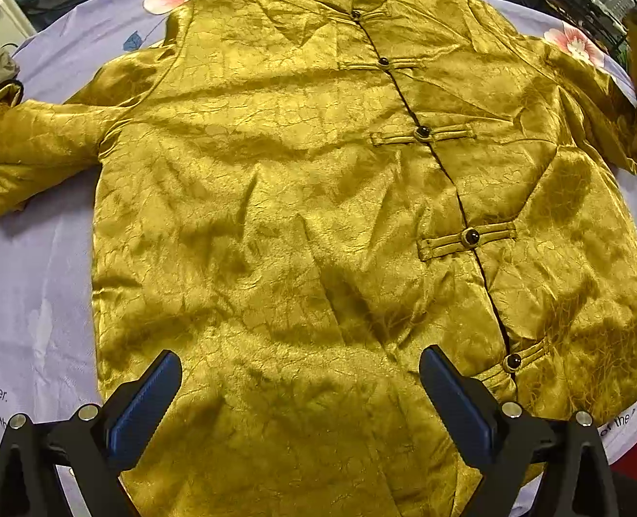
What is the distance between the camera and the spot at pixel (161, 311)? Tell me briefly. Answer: Maybe 0.163 meters.
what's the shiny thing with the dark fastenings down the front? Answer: it's a satiny jacket with knot-style button closures.
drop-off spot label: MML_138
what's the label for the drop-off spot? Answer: it's MML_138
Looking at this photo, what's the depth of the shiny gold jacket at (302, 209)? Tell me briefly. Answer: Approximately 0.190 meters.
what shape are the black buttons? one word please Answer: round
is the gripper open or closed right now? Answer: the gripper is open.
